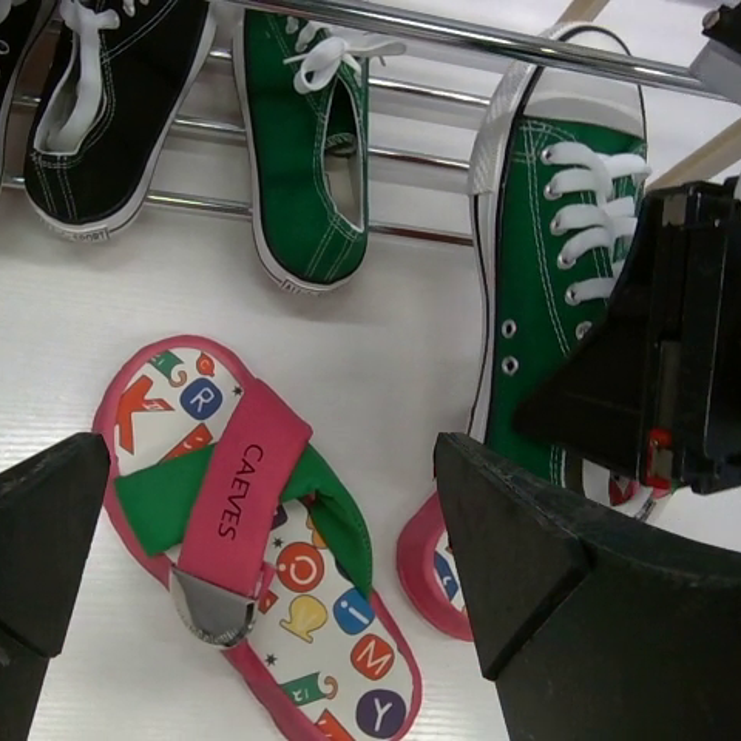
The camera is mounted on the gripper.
**Is your hand currently to the right of the dark sneaker at pixel <128, 57>?**
yes

**If the goal is to move the gripper toward the green sneaker at pixel <300, 76>, is the correct sideways direction left or right?**
right

**Should the gripper move right or left so that it ends up closer to the chrome rod at pixel <218, 207>?**
left

**Would a 4 in advance along the gripper axis move the fingertips beyond the level of the chrome rod at pixel <218, 207>?**
no

**In the image, should the chrome rod at pixel <218, 207> move up or down to reach the green sneaker at pixel <300, 76>?**
up

